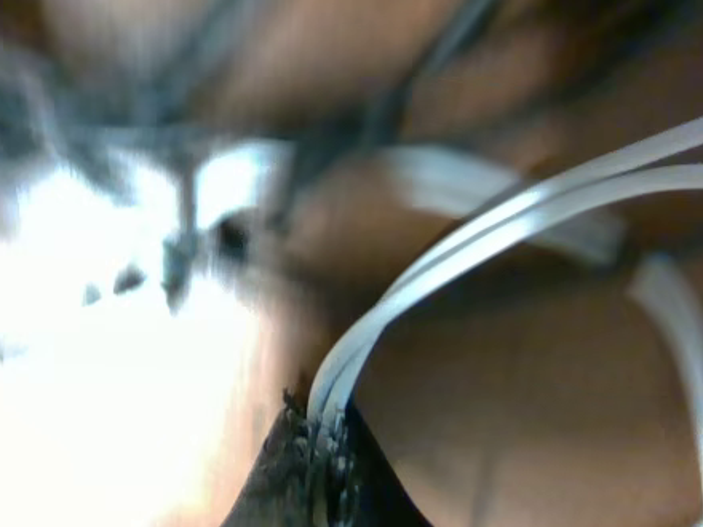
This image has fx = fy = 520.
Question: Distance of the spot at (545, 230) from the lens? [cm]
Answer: 8.5

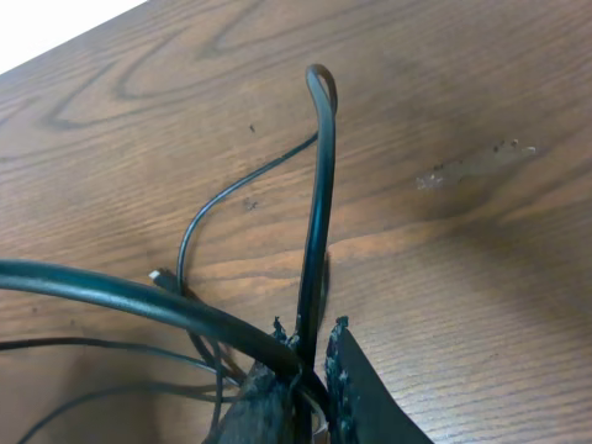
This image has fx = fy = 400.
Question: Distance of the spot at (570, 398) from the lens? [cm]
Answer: 22.7

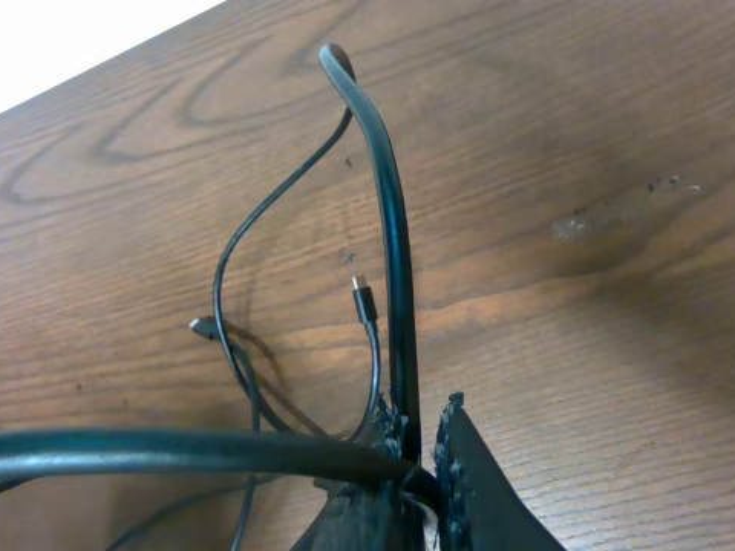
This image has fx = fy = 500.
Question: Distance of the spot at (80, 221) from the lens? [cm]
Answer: 44.0

